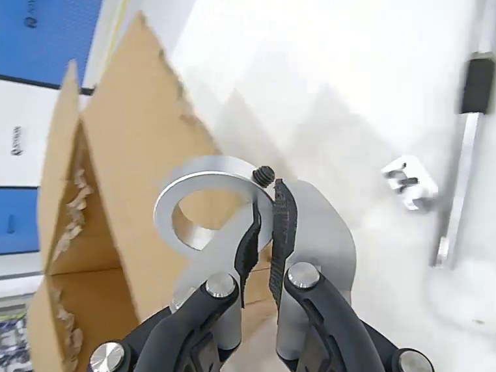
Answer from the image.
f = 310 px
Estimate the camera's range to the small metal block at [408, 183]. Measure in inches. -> About 9in from the camera.
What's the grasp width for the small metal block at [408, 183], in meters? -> Probably around 0.03m.
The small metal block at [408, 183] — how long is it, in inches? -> That's around 2in.
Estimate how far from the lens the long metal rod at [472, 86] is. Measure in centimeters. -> Around 18cm.
